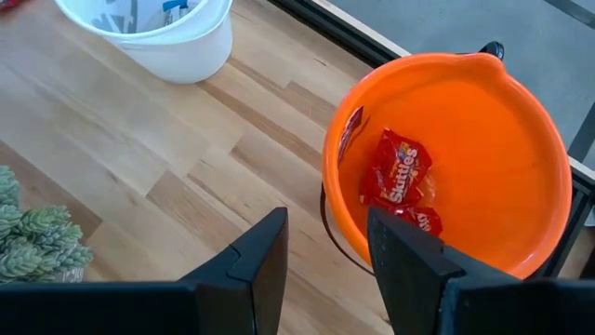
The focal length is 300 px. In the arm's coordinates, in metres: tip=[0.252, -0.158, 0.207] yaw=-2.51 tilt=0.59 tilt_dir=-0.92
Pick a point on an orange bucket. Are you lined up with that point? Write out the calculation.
Orange bucket: pixel (521, 168)
Spot straight below the gripper: (316, 230)
Offset right in the image ≈ 0.155 m
Offset up in the image ≈ 0.045 m
Image right, in the arm's axes = (cos(yaw), sin(yaw)) = (cos(-2.51), sin(-2.51)) = (-0.807, -0.590)
Image up, in the arm's axes = (-sin(yaw), cos(yaw)) = (0.590, -0.807)
Move = offset right × image right + offset up × image up = 0.155 × (-0.807, -0.590) + 0.045 × (0.590, -0.807) = (-0.099, -0.128) m
Target = tip + move = (0.252, -0.158) + (-0.099, -0.128) = (0.153, -0.286) m
Length of the move = √((-0.099)² + (-0.128)²) = 0.162 m
Lined up (within 0.02 m)? 0.162 ≥ 0.02, so no
